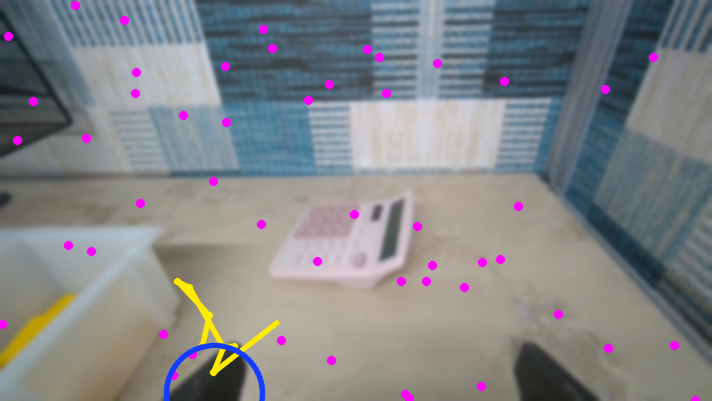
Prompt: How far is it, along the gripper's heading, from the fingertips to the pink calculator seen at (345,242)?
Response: approximately 186 mm

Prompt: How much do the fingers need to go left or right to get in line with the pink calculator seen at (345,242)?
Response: left by 35 mm

